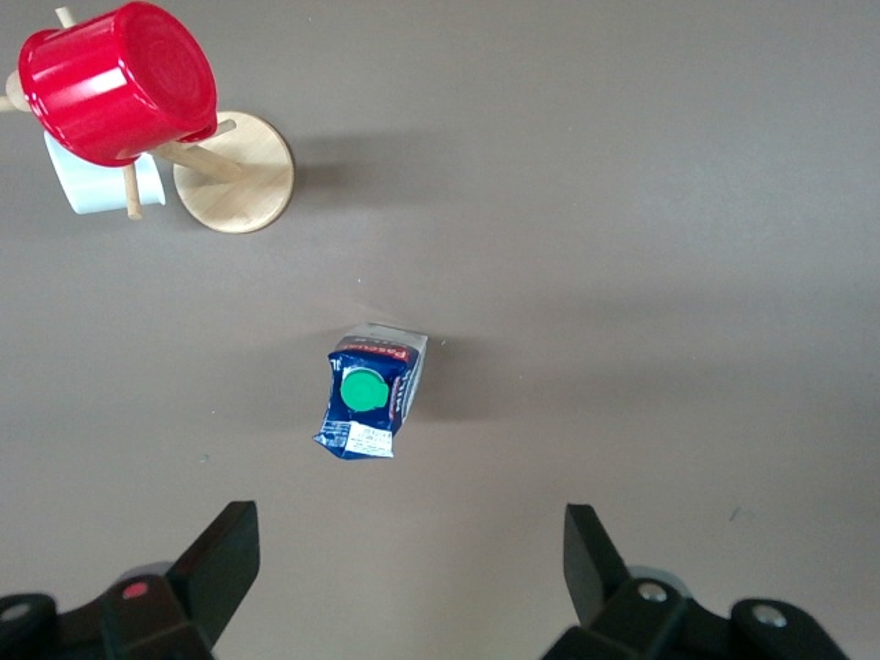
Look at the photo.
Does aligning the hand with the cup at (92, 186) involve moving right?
No
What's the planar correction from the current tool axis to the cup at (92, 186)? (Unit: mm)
It's 256 millimeters left and 154 millimeters up in the gripper's frame.
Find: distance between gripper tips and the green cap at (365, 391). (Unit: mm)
Around 245 millimeters, I'd say.
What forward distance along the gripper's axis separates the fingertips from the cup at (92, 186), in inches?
Around 9.8 inches forward.
